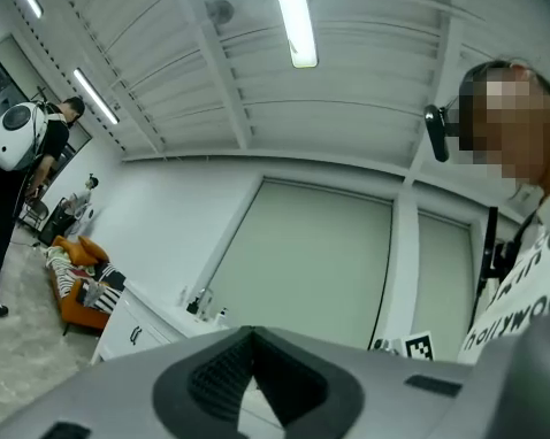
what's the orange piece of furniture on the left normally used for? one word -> Sitting
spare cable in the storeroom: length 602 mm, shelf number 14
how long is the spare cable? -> 602 mm
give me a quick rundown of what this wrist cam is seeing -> The camera is tilted up in a bright room with white walls, a ribbed white ceiling and strip lights. A person wearing a head-mounted device is close on the right, and others are further back on the left, one with a bulky white pack on their back. There's also an orange sofa with cushions, a white cabinet with small bottles on top, and the dark gripper jaws at the bottom.
Who is nearer to the camera, the white wall at pixel (x=165, y=207) or the spot at (x=270, y=257)? -> The spot at (x=270, y=257).
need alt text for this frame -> Wide-angle gripper view of a white room with people, an orange sofa and a white cabinet.
